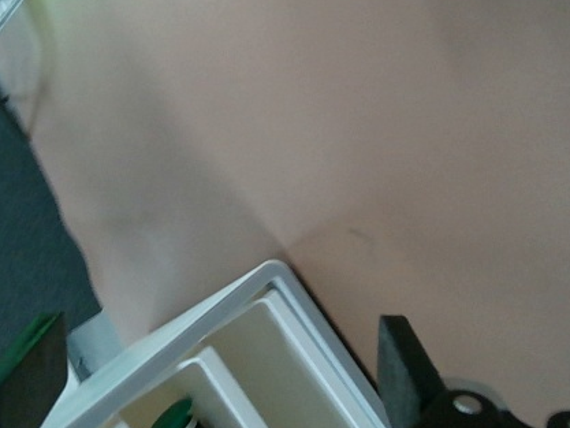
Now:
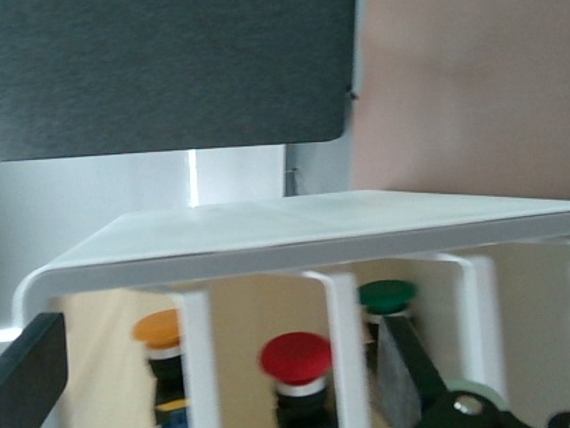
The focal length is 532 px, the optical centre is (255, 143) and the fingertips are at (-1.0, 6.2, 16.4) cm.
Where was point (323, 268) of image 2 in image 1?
out of view
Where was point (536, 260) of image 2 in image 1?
[248, 326]
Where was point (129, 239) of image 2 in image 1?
out of view
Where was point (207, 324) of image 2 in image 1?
out of view
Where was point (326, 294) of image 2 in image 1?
out of view
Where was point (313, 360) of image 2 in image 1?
out of view
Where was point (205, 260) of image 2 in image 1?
out of view
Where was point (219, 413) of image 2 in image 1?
out of view
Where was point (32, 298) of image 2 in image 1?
out of view
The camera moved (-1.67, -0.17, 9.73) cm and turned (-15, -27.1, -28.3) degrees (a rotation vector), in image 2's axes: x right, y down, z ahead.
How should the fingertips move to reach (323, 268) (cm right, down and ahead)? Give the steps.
Match in image 1: out of view, so can't triangulate
Depth ≈ 23.7 cm
Right of the camera = (x - centre x) * depth / focal length = (323 - 255) * 23.7 / 532 = 3.0 cm
Down from the camera = (y - centre y) * depth / focal length = (268 - 143) * 23.7 / 532 = 5.6 cm
Offset = (right, down, depth) - fingertips = (3.0, 5.6, 23.7) - (-1.0, 6.2, 16.4) = (4.0, -0.6, 7.3) cm
Between the fingers? no
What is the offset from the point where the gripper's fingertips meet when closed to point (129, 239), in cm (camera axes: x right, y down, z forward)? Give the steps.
Match in image 1: out of view, so can't triangulate
Depth ≈ 28.8 cm
Right of the camera = (x - centre x) * depth / focal length = (129 - 255) * 28.8 / 532 = -6.8 cm
Down from the camera = (y - centre y) * depth / focal length = (239 - 143) * 28.8 / 532 = 5.2 cm
Offset = (right, down, depth) - fingertips = (-6.8, 5.2, 28.8) - (-1.0, 6.2, 16.4) = (-5.8, -1.0, 12.4) cm
Between the fingers? no
